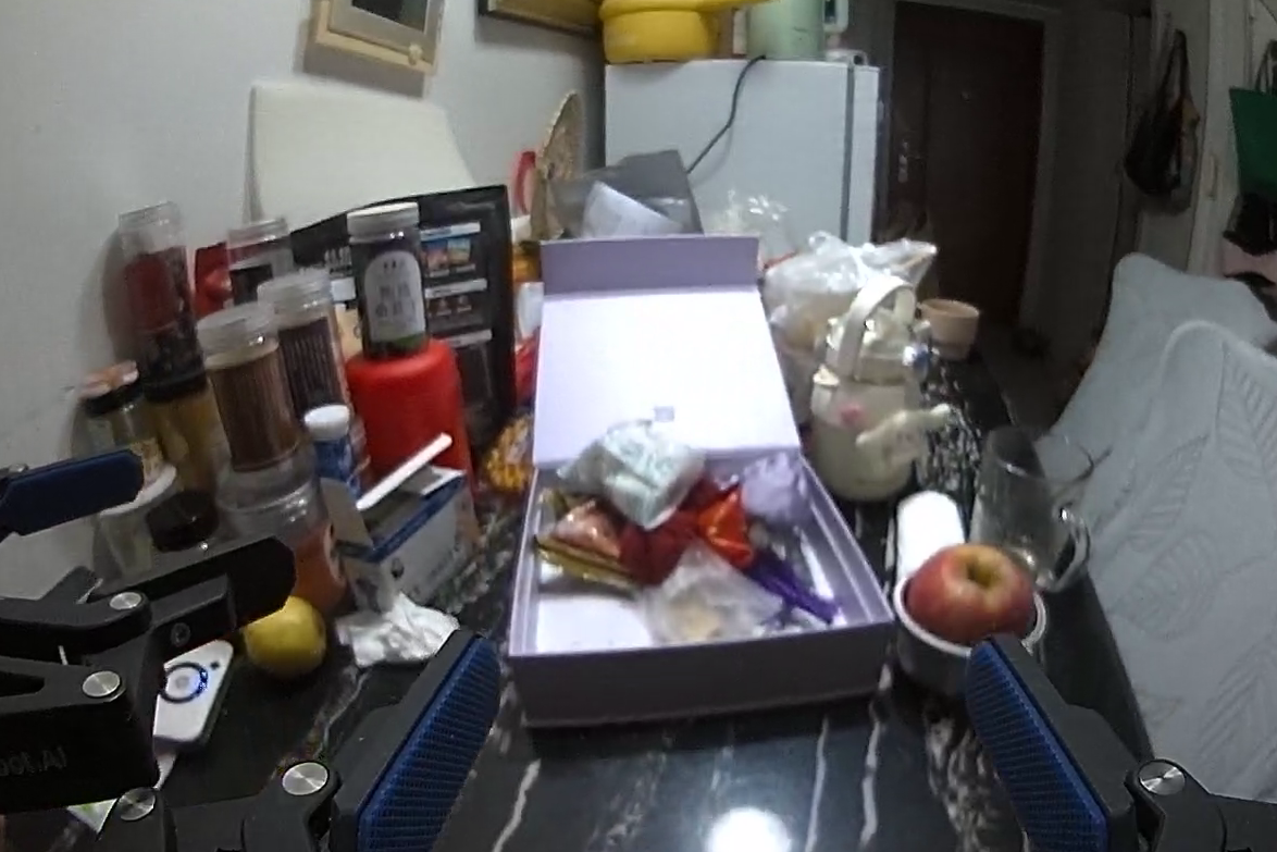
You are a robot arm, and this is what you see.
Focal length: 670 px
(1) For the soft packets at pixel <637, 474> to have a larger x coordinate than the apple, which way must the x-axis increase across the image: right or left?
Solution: Left
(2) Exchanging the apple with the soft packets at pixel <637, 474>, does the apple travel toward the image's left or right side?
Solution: Left
